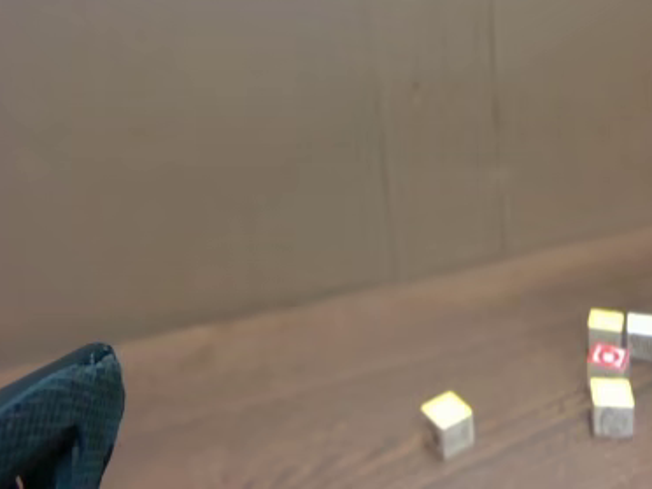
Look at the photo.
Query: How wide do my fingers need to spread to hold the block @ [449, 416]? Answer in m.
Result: around 0.034 metres
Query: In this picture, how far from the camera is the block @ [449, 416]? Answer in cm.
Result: around 43.7 centimetres
